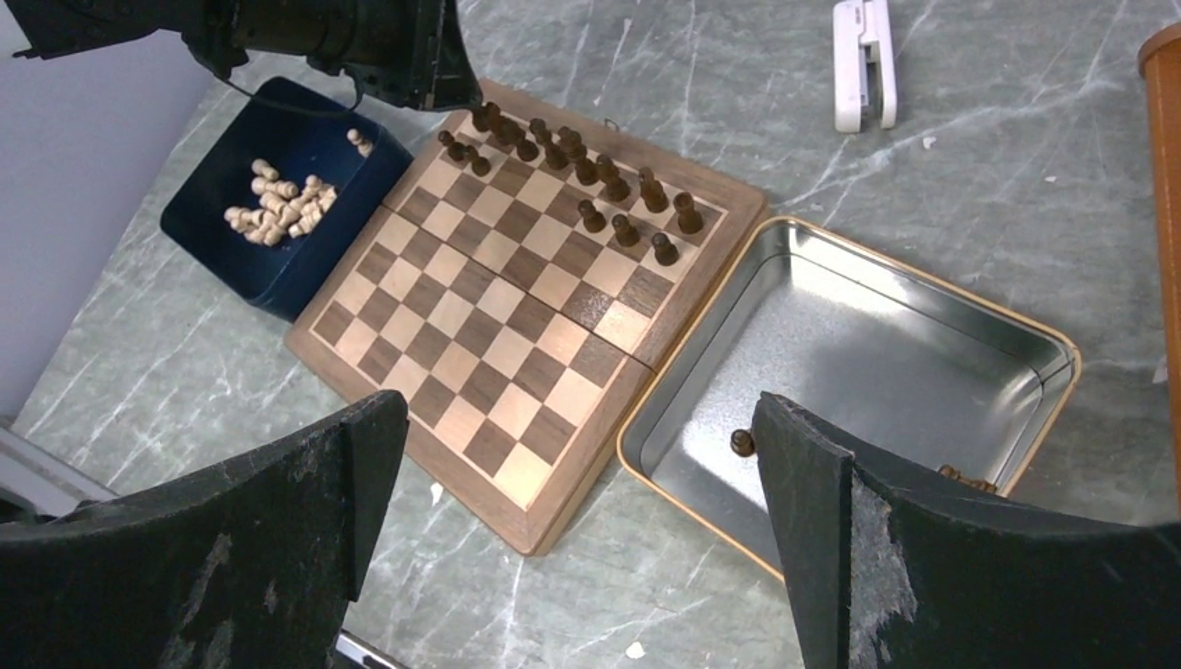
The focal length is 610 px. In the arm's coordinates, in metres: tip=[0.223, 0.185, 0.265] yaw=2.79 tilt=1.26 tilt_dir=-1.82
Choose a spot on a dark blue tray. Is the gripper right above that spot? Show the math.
Dark blue tray: at (293, 264)
Spot straight below the gripper: (718, 505)
Gap right in the image: about -0.320 m
Gap up in the image: about 0.189 m
Image right, in the arm's axes = (cos(yaw), sin(yaw)) = (cos(2.79), sin(2.79)) = (-0.939, 0.344)
Image up, in the arm's axes = (-sin(yaw), cos(yaw)) = (-0.344, -0.939)
Move = gap right * image right + gap up * image up = -0.320 * (-0.939, 0.344) + 0.189 * (-0.344, -0.939) = (0.235, -0.288) m
Target = tip + move = (0.223, 0.185) + (0.235, -0.288) = (0.458, -0.103) m
Distance to move = sqrt(0.235^2 + (-0.288)^2) = 0.372 m
Lined up (within 0.02 m)? 0.372 >= 0.02, so no
